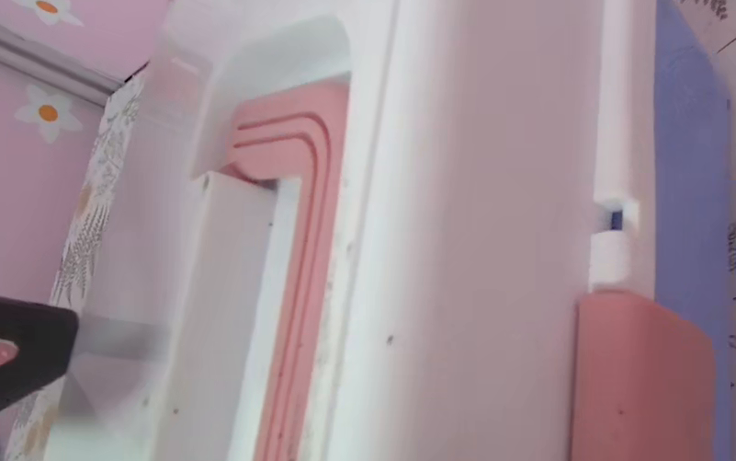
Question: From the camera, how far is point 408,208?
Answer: 98 millimeters.

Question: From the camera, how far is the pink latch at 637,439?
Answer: 94 millimeters.

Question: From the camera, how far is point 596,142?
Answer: 119 millimeters.

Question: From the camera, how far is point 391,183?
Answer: 100 millimeters.

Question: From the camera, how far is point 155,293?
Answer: 180 millimeters.

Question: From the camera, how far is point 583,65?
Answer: 121 millimeters.

